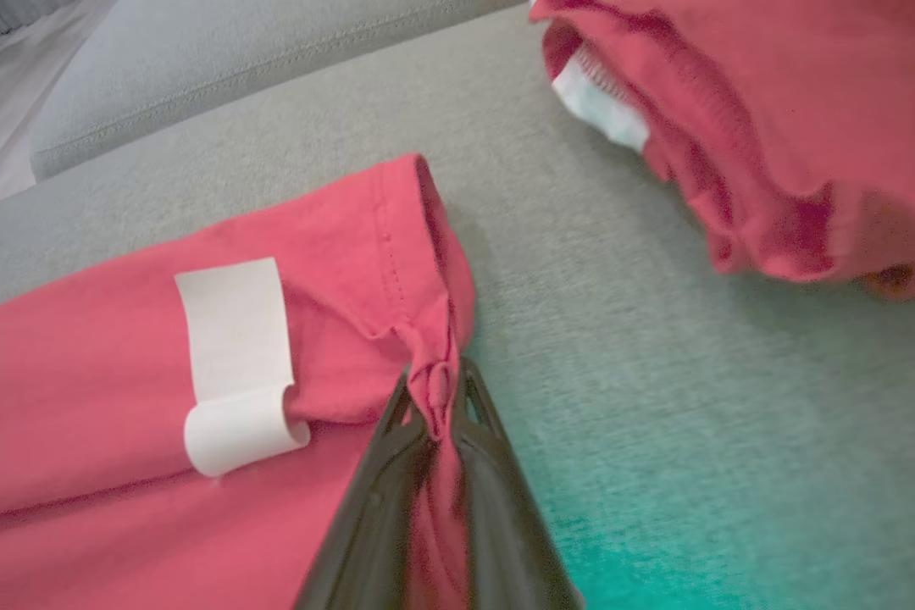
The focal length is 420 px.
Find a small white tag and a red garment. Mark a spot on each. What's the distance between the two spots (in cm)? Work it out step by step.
Small white tag: pixel (240, 430), depth ~ 9.7 cm
Red garment: pixel (58, 513), depth ~ 11.0 cm
Gap in the image plane ~ 6.3 cm
Depth gap = 11.0 - 9.7 = 1.3 cm
Distance = sqrt(gap in the image plane**2 + depth gap**2) = sqrt(6.3**2 + 1.3**2) = 6.4 cm
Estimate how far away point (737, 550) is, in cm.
8.1
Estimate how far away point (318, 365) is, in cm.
11.0
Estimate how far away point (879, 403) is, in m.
0.09
